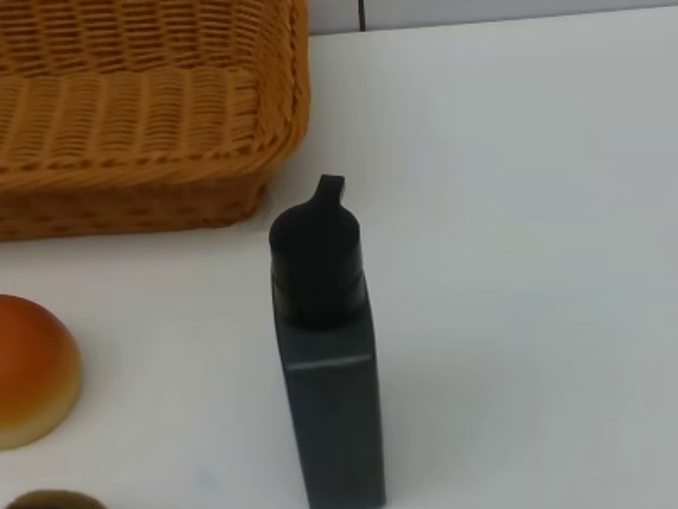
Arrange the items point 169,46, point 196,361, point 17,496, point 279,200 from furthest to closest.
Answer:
point 169,46 → point 279,200 → point 196,361 → point 17,496

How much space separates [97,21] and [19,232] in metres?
0.17

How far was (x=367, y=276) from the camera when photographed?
20.85 inches

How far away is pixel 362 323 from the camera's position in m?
0.36

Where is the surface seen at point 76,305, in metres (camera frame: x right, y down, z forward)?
(-0.132, 0.026, 0.528)

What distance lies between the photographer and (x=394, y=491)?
0.44m

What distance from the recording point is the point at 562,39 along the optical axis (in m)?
0.68

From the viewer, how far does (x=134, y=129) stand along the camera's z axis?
627 mm

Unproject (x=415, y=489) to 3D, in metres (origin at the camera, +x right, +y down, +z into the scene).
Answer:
(0.032, 0.101, 0.436)

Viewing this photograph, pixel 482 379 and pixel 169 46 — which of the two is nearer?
pixel 482 379

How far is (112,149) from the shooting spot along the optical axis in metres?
0.61

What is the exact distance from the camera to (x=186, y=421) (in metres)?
0.47

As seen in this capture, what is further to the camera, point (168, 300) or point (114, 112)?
point (114, 112)

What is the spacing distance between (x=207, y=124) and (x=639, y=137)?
0.26 meters

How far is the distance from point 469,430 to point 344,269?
0.14 m

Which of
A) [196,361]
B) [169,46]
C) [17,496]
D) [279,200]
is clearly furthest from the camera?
[169,46]

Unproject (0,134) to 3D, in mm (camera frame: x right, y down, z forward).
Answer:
(-200, -71, 630)

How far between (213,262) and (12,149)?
15.9 cm

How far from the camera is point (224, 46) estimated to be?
0.67 meters

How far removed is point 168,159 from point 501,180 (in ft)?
0.61

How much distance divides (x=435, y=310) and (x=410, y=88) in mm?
192

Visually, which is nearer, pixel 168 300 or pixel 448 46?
pixel 168 300

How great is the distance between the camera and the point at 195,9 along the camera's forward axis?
2.153 ft
